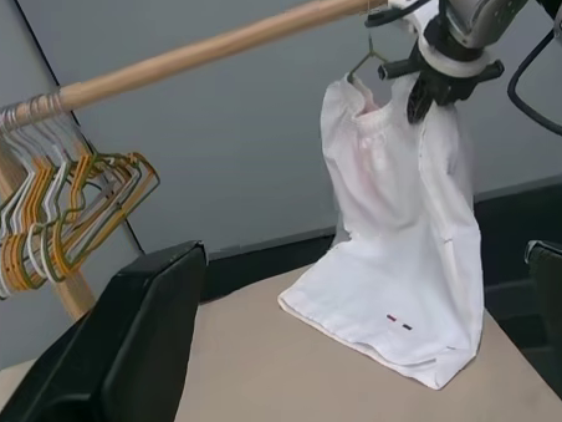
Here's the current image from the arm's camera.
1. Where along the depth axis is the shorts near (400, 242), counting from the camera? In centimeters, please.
About 58.8 centimeters.
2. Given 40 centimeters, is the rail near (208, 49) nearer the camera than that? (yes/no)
No.
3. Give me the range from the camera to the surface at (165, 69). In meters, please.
About 0.600 meters.
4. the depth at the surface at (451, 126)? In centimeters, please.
About 47.8 centimeters.
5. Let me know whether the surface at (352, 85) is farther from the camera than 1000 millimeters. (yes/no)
No.
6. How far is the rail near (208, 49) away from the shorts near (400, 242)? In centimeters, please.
About 32.5 centimeters.
